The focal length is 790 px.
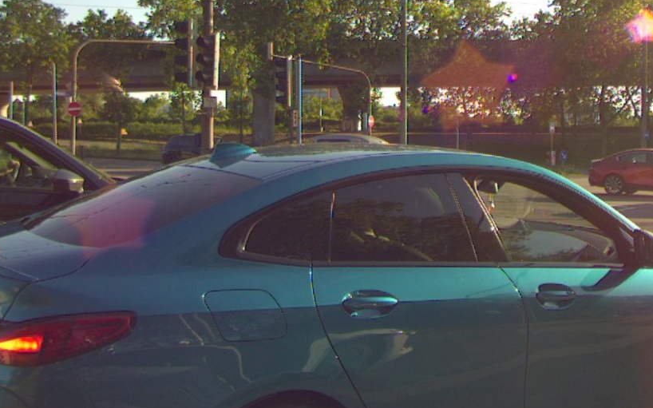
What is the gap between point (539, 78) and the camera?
2809 inches

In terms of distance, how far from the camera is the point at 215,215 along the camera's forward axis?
2628mm

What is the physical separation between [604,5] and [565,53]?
5.18 meters

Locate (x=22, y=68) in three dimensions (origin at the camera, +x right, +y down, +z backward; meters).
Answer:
(-29.52, -12.65, -75.80)

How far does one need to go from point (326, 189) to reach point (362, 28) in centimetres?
5582

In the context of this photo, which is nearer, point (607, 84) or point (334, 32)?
point (334, 32)

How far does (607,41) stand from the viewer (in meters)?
67.1

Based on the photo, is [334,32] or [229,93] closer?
[334,32]

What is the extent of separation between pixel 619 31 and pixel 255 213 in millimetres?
69936

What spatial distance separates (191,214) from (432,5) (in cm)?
5674

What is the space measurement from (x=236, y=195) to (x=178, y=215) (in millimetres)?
219

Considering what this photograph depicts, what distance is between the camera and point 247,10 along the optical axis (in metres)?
47.7

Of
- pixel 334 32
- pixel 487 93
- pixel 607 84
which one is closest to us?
pixel 334 32

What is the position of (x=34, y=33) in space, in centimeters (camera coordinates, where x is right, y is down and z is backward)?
(-2765, -1545, -7365)

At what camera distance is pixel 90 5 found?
58601mm

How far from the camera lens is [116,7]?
56544mm

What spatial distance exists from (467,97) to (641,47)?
622 inches

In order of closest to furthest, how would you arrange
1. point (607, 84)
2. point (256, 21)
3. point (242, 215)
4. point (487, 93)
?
point (242, 215)
point (256, 21)
point (607, 84)
point (487, 93)

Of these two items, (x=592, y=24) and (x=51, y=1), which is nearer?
(x=592, y=24)

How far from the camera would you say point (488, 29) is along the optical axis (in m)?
77.0

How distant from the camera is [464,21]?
7491cm

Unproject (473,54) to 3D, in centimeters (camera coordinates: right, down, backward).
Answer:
(1399, -1363, -7367)

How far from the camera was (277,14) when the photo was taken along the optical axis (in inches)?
1851
